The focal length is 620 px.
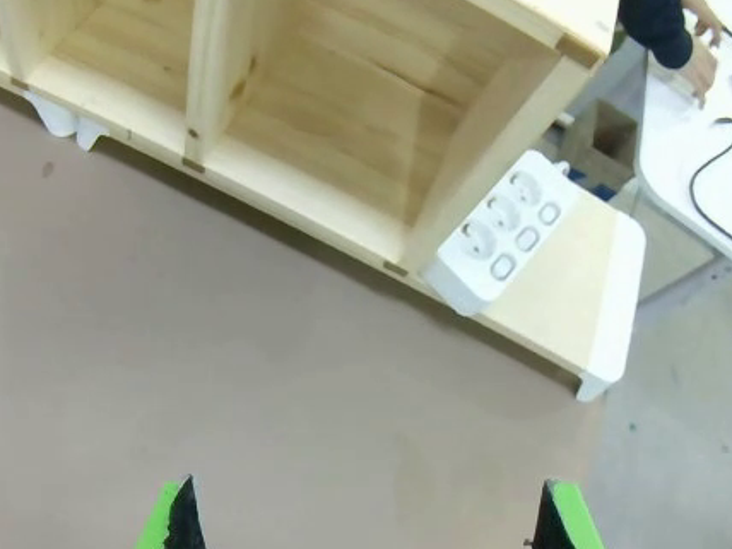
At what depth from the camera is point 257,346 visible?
0.516m

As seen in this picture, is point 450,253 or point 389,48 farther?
point 389,48

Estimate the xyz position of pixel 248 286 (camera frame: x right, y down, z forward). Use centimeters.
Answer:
(-10.2, 1.0, 53.5)

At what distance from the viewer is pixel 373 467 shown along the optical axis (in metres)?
0.501

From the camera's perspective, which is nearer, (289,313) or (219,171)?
(219,171)

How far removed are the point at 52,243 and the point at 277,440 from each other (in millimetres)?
263

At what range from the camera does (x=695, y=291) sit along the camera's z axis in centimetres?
100.5

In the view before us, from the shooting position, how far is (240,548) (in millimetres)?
443

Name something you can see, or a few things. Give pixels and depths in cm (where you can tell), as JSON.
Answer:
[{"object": "power block", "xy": [505, 226], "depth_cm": 52.8}, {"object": "cable", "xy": [696, 175]}]

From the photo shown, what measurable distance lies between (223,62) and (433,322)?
0.996 ft

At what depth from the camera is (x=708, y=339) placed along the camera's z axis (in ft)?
6.171

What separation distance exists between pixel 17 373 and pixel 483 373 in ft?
1.357

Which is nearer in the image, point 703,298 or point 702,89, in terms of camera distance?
point 702,89

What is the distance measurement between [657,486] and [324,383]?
148.3 cm

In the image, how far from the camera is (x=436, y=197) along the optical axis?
0.481 metres

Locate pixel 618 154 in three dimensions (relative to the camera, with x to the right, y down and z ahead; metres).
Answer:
(0.792, -0.385, 1.815)

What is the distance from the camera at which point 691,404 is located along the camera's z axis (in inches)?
68.81

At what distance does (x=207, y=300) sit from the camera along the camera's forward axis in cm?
51.8
